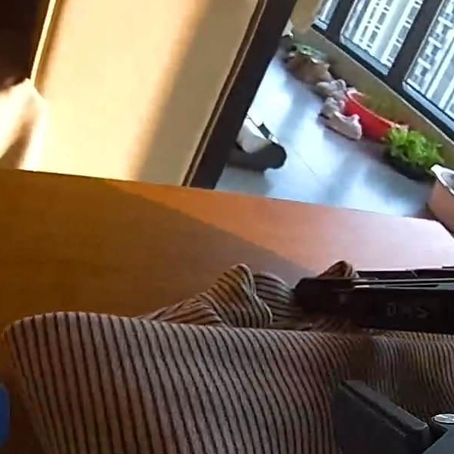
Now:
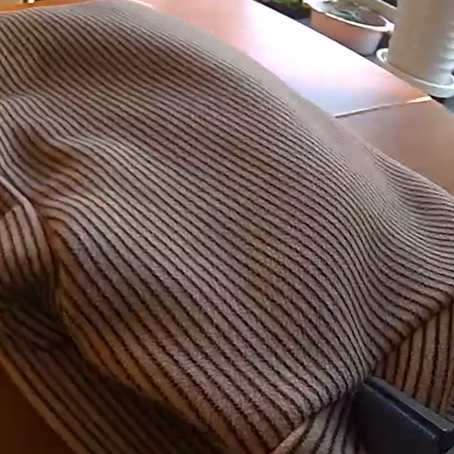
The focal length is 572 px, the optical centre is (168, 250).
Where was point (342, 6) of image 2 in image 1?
out of view
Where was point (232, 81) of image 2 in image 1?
out of view
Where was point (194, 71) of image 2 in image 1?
out of view
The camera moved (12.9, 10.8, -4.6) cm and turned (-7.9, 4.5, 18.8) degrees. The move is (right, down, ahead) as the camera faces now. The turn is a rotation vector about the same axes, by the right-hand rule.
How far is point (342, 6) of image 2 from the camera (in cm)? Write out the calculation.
In image 1: out of view, so can't triangulate
Estimated depth ~ 216.1 cm
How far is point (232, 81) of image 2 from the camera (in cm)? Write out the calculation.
In image 1: out of view, so can't triangulate
Estimated depth ~ 26.0 cm
